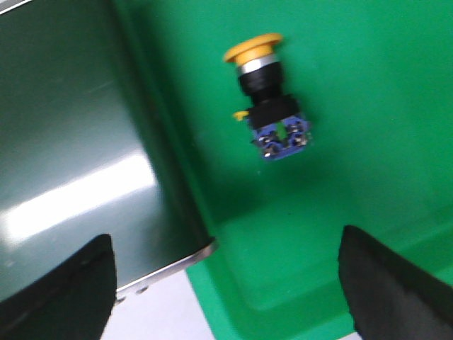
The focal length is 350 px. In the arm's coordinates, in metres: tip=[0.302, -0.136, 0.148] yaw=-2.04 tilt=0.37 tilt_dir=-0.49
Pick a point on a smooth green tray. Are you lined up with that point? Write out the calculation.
Smooth green tray: pixel (369, 65)
Where the gripper would land: (229, 209)
Error right in the image ~ 0.101 m
Error up in the image ~ 0.100 m
Image right, in the arm's axes = (cos(yaw), sin(yaw)) = (cos(-2.04), sin(-2.04)) = (-0.452, -0.892)
Image up, in the arm's axes = (-sin(yaw), cos(yaw)) = (0.892, -0.452)
Move = error right * image right + error up * image up = 0.101 * (-0.452, -0.892) + 0.100 * (0.892, -0.452) = (0.044, -0.135) m
Goal = tip + move = (0.302, -0.136) + (0.044, -0.135) = (0.346, -0.271) m
Length of the move = sqrt(0.044**2 + (-0.135)**2) = 0.142 m
Lined up (within 0.02 m)? 0.142 >= 0.02, so no
